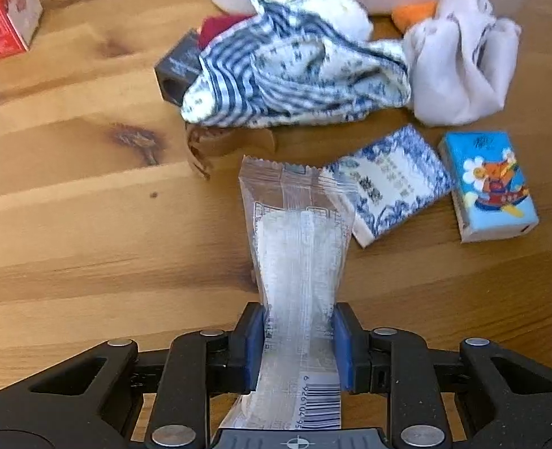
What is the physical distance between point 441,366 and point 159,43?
27.8 cm

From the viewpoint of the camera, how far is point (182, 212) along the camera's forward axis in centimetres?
23.9

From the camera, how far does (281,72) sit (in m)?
0.191

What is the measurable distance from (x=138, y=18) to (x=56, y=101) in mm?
90

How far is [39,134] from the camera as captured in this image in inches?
9.68

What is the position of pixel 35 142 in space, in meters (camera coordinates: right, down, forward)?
(-0.159, -0.054, 0.243)

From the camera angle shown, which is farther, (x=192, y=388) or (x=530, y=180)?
(x=530, y=180)

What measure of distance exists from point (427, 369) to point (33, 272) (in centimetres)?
21.1

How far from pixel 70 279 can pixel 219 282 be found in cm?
8.4

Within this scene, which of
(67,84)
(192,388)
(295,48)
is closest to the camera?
(192,388)

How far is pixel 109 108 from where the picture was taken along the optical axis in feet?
0.851

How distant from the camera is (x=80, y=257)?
21.9 cm

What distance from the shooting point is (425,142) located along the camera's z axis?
231mm

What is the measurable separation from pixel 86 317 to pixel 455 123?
237 mm

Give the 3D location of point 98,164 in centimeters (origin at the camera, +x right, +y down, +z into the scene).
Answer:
(-11.0, -3.7, 24.4)

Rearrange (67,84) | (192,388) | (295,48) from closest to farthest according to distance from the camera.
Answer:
1. (192,388)
2. (295,48)
3. (67,84)

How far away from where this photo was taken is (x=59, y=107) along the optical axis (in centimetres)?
25.6

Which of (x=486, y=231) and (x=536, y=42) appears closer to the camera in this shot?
(x=486, y=231)

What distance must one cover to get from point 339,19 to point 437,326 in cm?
18.1

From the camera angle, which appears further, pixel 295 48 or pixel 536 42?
pixel 536 42

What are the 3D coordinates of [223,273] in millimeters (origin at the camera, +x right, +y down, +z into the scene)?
(-29, 26, 226)

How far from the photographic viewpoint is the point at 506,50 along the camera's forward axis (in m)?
0.208

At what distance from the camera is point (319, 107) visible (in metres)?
0.204
